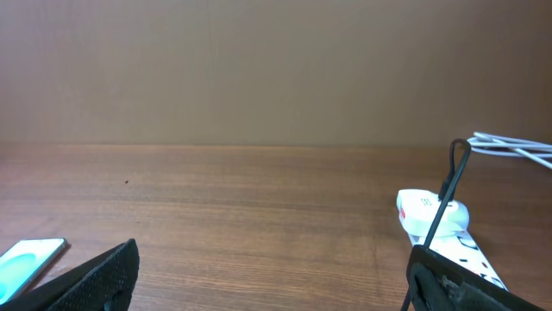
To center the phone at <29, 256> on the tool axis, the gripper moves 306 mm left and 188 mm down.
